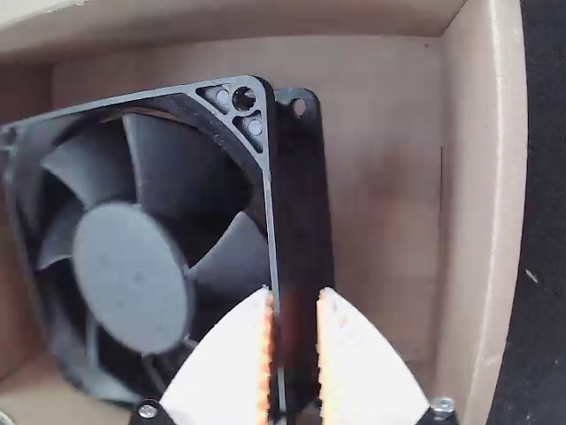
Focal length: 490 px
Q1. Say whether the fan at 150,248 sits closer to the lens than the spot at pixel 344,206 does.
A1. Yes.

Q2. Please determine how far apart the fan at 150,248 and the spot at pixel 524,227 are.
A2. About 5.2 inches.

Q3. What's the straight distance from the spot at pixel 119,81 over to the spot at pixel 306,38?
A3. About 3.1 inches.

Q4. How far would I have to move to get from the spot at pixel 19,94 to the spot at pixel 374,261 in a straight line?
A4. About 6.3 inches.

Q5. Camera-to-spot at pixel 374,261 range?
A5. About 7.0 inches.

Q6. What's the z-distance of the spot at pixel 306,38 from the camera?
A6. About 6.5 inches.

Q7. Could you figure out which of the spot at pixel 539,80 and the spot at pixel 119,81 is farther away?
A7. The spot at pixel 119,81.

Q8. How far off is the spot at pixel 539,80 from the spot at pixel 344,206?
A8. About 3.5 inches.

